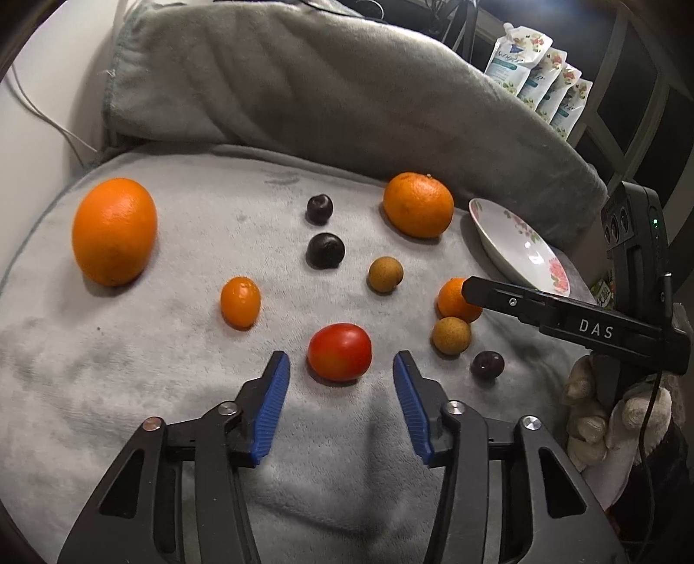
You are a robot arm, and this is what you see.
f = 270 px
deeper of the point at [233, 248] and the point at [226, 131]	the point at [226, 131]
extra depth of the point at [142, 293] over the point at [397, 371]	0.024m
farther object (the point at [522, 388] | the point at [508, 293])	the point at [522, 388]
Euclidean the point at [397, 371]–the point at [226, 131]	0.299m
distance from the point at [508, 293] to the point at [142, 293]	0.227m
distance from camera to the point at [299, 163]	0.284m
